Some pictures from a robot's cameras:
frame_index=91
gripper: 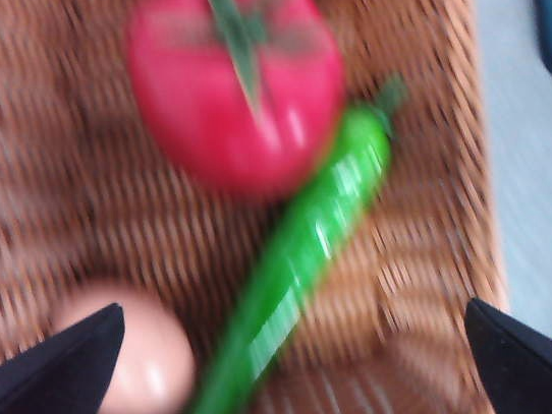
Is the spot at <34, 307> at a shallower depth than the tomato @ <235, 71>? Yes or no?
no
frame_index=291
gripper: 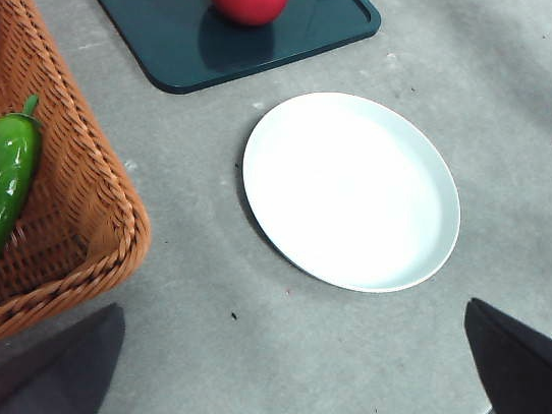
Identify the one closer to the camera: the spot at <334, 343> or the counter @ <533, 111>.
the spot at <334, 343>
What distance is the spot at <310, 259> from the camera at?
34.5 centimetres
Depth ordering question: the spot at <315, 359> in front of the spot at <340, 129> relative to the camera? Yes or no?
yes
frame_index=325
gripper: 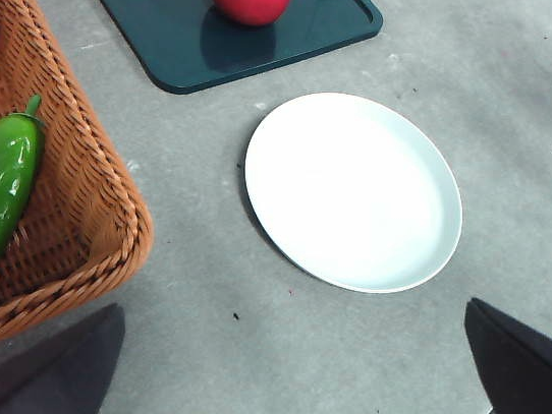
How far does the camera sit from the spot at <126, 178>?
27.7 centimetres
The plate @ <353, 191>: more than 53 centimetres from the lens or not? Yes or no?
no
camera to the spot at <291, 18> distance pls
47.3 centimetres
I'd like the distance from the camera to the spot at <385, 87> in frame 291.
46.4 centimetres
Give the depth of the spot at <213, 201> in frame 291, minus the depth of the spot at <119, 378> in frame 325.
7.1 centimetres
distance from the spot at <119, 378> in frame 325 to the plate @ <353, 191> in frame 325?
22.2 centimetres
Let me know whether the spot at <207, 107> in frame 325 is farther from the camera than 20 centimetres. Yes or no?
yes
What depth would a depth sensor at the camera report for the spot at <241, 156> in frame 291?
38.2 centimetres
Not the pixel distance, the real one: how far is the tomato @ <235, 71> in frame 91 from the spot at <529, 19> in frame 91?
18.6 centimetres
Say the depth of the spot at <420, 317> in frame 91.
20.1 centimetres
